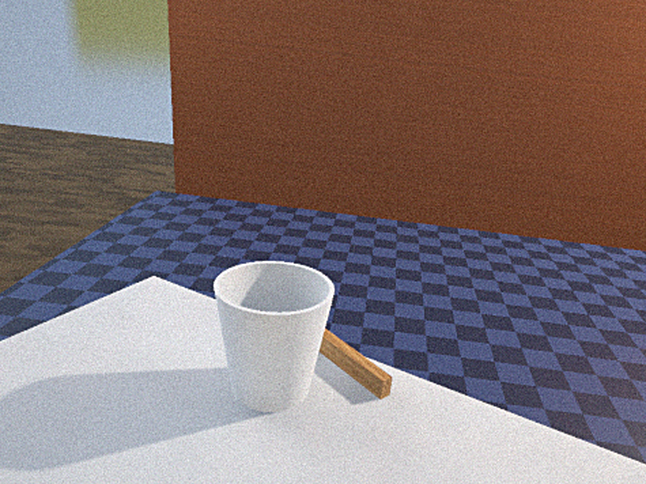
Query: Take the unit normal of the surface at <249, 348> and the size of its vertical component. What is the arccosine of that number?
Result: 82°
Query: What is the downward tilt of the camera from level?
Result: 22°
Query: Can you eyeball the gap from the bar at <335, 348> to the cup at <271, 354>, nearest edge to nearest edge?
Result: 2.8 cm
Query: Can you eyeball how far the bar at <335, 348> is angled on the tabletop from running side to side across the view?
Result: 52°
